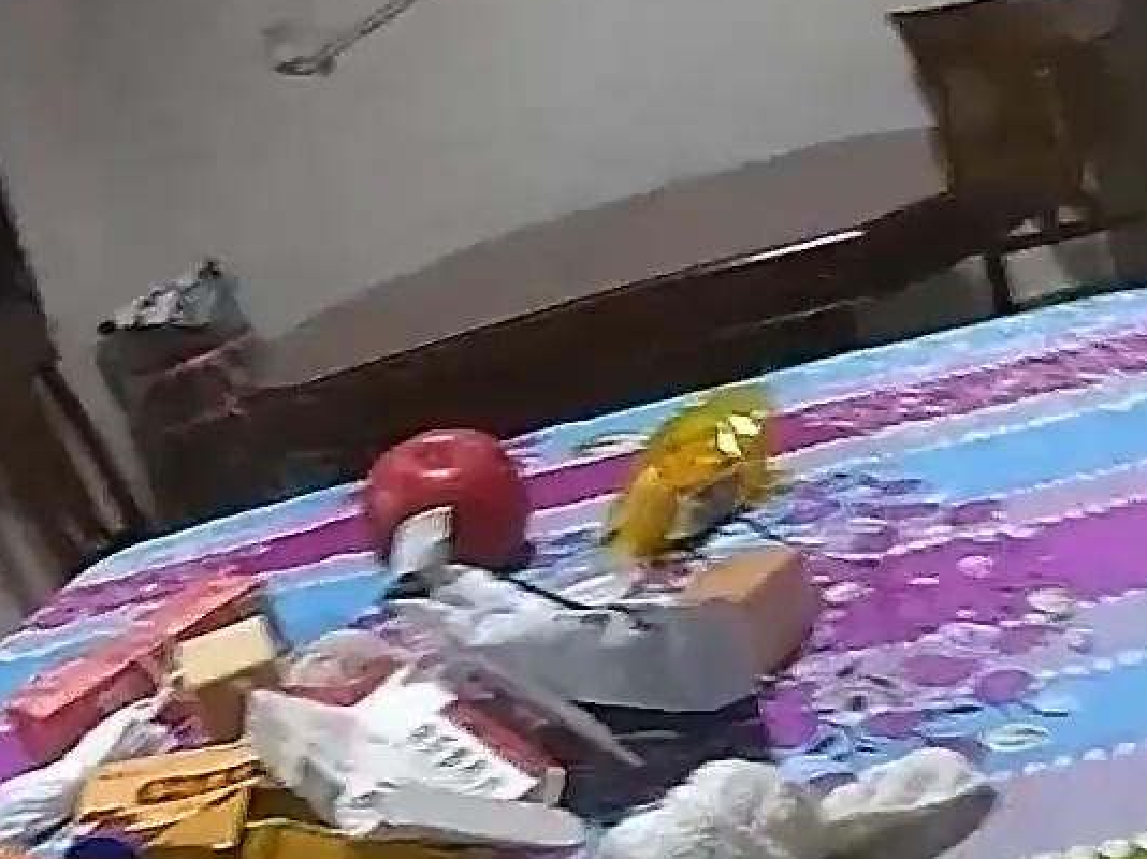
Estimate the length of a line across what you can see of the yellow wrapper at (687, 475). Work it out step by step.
Actual span ≈ 9.3 cm
Edge pixels: (605, 530), (769, 421)
Span in the image = √((769 − 605)² + (530 − 421)²) = 197 px
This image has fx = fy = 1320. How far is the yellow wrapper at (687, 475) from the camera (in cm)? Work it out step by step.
Distance = focal length × actual span ÷ span in the image = 1320 × 9.3 ÷ 197 = 62.3 cm
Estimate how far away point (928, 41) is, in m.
2.119
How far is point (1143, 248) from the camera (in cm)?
219.1
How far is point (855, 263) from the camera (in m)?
1.282
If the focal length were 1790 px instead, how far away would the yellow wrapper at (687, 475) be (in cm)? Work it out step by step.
Distance = focal length × actual span ÷ span in the image = 1790 × 9.3 ÷ 197 = 84.5 cm
